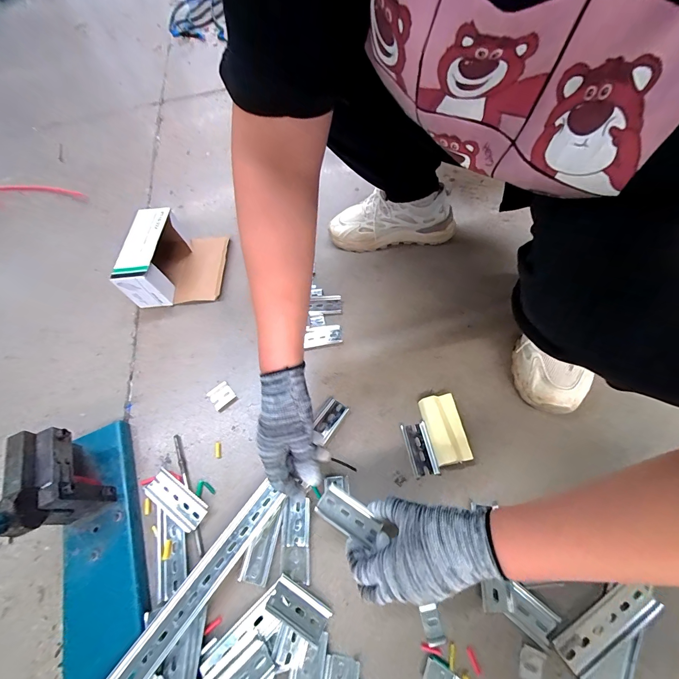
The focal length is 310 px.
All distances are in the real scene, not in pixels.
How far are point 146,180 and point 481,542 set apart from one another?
1.01 m

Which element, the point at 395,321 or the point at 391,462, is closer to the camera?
the point at 391,462

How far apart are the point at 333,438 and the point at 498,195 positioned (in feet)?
2.06

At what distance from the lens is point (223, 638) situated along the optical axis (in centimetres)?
33.6

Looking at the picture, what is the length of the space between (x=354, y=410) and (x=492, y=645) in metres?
0.29

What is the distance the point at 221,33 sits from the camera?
4.543 feet

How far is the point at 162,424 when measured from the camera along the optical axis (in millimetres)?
472

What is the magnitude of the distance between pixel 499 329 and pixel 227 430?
0.47 metres

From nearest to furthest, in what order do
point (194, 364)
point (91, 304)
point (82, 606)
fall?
point (82, 606)
point (194, 364)
point (91, 304)

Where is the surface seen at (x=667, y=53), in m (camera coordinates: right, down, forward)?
(0.124, -0.108, 0.116)

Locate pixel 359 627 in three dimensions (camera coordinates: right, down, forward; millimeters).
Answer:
(22, 323, 345)

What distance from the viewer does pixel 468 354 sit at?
501 mm

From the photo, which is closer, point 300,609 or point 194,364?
point 300,609

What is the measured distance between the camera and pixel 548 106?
16.1 centimetres

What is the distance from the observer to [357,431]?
453 mm

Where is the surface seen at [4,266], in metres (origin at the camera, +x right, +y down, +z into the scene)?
(-0.935, -0.203, 0.856)

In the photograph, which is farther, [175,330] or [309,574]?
[175,330]

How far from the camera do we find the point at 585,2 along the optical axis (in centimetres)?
12.9

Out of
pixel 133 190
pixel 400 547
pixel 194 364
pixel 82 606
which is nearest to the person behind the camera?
pixel 400 547

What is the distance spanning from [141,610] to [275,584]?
0.15m

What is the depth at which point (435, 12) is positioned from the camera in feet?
0.49

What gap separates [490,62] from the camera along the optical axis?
0.16 meters

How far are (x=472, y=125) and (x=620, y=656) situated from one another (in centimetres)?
51.7
